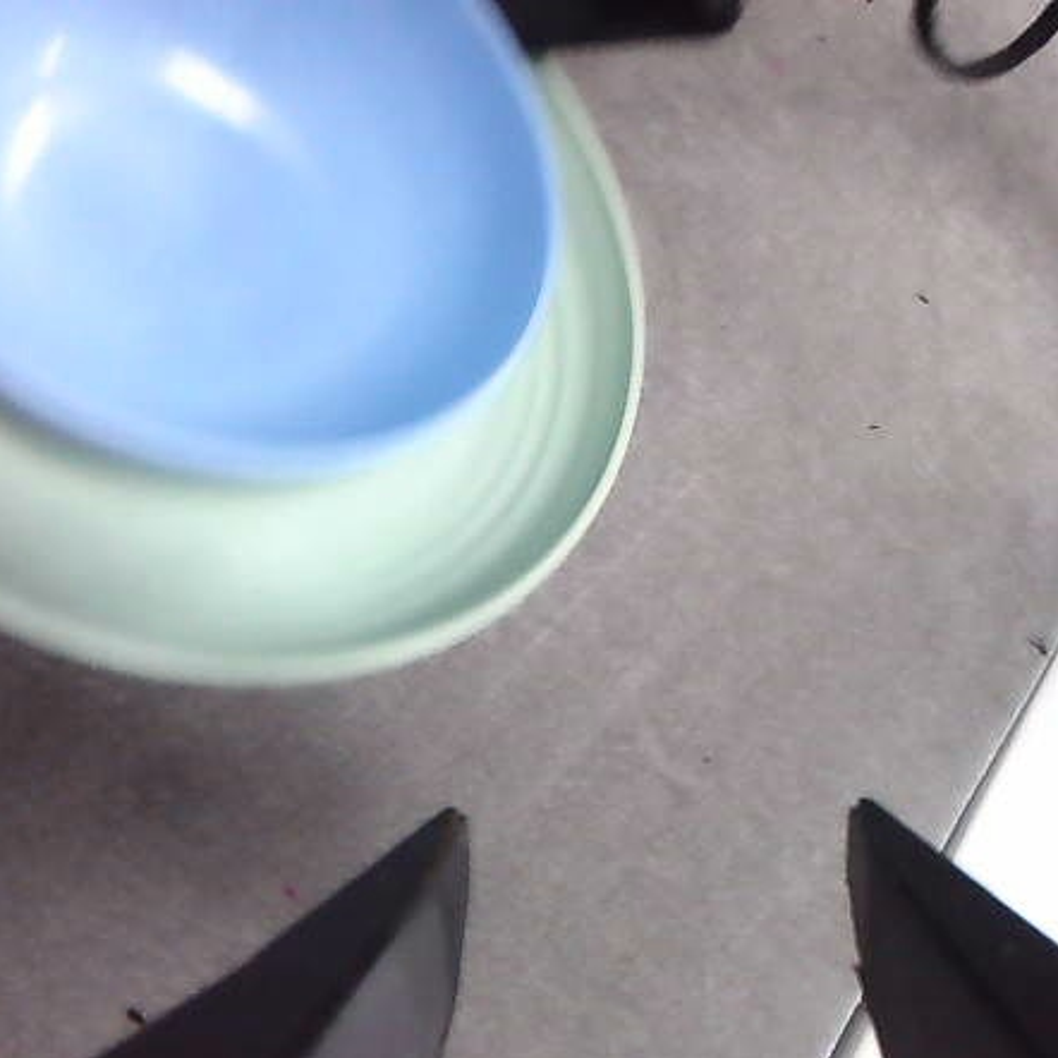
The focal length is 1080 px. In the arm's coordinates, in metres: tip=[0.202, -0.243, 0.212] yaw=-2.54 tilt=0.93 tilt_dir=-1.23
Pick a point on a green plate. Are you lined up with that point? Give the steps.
Green plate: at (113, 563)
Going straight down, the gripper lands at: (427, 1049)
Offset right in the picture ~ -0.088 m
Offset up in the picture ~ 0.089 m
Picture right, in the arm's axes = (cos(yaw), sin(yaw)) = (cos(-2.54), sin(-2.54)) = (-0.824, -0.566)
Picture up, in the arm's axes = (-sin(yaw), cos(yaw)) = (0.566, -0.824)
Move = offset right * picture right + offset up * picture up = -0.088 * (-0.824, -0.566) + 0.089 * (0.566, -0.824) = (0.123, -0.024) m
Goal = tip + move = (0.202, -0.243) + (0.123, -0.024) = (0.325, -0.267) m
Distance to move = sqrt(0.123**2 + (-0.024)**2) = 0.125 m
Lined up (within 0.02 m)? 0.125 >= 0.02, so no
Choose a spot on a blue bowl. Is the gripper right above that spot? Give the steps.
Blue bowl: at (226, 238)
Going straight down, the gripper lands at: (427, 1049)
Offset right in the picture ~ -0.078 m
Offset up in the picture ~ 0.165 m
Picture right, in the arm's axes = (cos(yaw), sin(yaw)) = (cos(-2.54), sin(-2.54)) = (-0.824, -0.566)
Picture up, in the arm's axes = (-sin(yaw), cos(yaw)) = (0.566, -0.824)
Move = offset right * picture right + offset up * picture up = -0.078 * (-0.824, -0.566) + 0.165 * (0.566, -0.824) = (0.158, -0.092) m
Goal = tip + move = (0.202, -0.243) + (0.158, -0.092) = (0.360, -0.335) m
Distance to move = sqrt(0.158**2 + (-0.092)**2) = 0.183 m
Lined up (within 0.02 m)? 0.183 >= 0.02, so no
